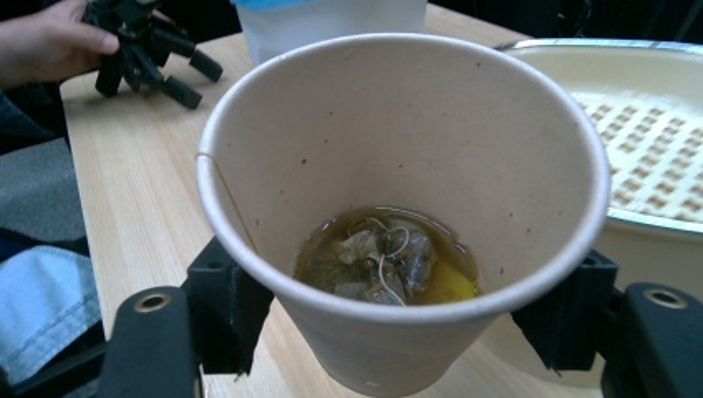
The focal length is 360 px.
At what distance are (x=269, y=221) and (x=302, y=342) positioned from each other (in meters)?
0.147

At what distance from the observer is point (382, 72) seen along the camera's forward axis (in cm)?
9.4

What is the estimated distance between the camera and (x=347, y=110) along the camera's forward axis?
101mm

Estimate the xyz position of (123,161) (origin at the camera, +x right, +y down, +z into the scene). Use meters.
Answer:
(-0.227, -0.037, 0.358)

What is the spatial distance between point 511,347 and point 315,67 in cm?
18.0

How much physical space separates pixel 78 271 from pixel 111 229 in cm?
10.5

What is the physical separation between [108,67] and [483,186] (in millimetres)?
480

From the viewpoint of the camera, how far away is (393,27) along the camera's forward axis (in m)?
0.337

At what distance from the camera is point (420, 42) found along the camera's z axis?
8.8 centimetres

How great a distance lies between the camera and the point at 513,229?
90 mm

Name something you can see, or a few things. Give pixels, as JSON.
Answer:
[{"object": "wet tea bag", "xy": [382, 256]}]

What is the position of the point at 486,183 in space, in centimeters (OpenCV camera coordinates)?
(3.7, -0.4, 9.8)

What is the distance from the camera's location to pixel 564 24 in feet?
5.425

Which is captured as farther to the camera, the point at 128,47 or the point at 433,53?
the point at 128,47

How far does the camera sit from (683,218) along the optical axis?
0.141 meters

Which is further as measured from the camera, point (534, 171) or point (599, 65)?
point (599, 65)

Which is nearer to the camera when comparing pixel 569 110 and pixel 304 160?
pixel 569 110

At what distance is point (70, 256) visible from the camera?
35.9 centimetres
